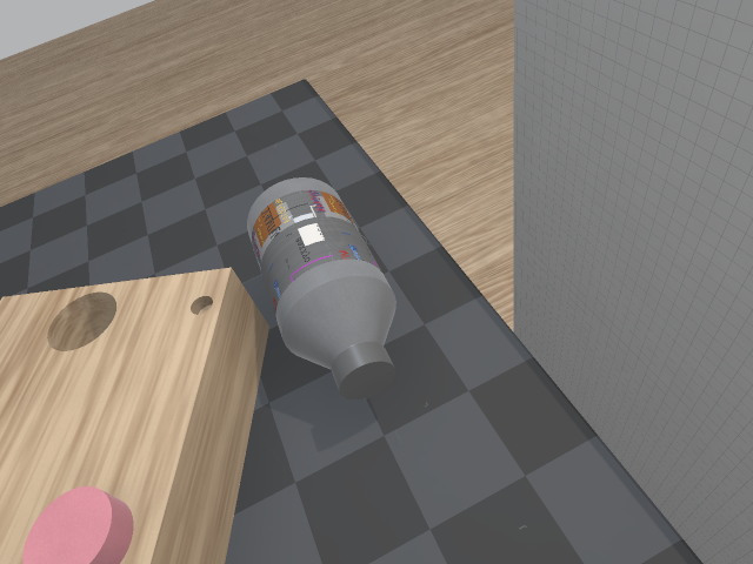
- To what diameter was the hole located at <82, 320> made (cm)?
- 4.1 centimetres
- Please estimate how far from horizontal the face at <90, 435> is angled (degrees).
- 0 degrees
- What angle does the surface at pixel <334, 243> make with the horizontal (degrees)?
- 25 degrees
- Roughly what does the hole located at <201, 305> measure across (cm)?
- 1.3 centimetres
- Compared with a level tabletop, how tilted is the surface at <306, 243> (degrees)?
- 0 degrees
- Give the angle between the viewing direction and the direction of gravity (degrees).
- 41 degrees
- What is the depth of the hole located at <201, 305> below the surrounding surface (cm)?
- 0.8 centimetres
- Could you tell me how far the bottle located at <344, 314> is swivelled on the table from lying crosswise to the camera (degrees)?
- 68 degrees
